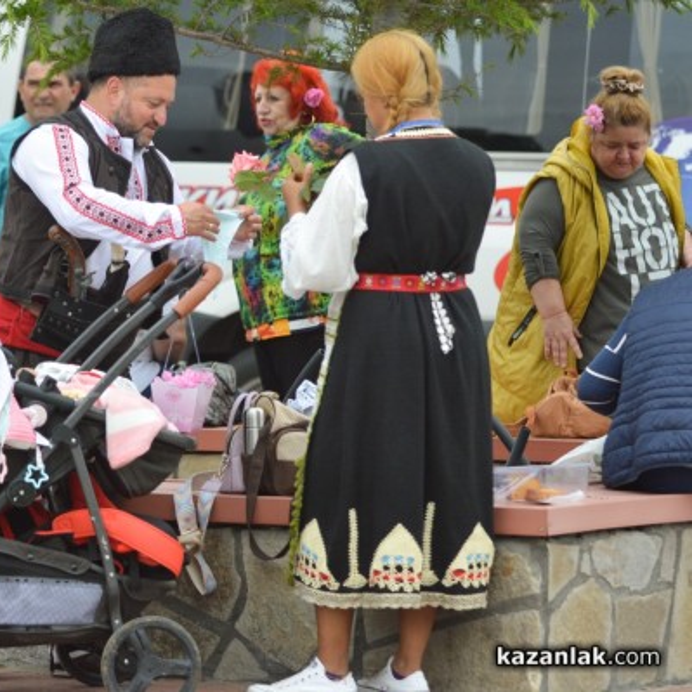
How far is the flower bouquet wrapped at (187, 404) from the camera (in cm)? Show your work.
Edges: (186, 368), (186, 433)
Actual size ≈ 21.8 cm
Apparent size = 433 - 368 = 65 px
Focal length ≈ 4310 px
Depth = focal length · actual size / apparent size = 4310 · 21.8 / 65 = 1445.5 cm
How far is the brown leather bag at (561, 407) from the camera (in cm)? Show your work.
Edges: (524, 420), (610, 420)
Actual size ≈ 31.0 cm
Apparent size = 610 - 524 = 86 px
Depth = focal length · actual size / apparent size = 4310 · 31.0 / 86 = 1553.6 cm
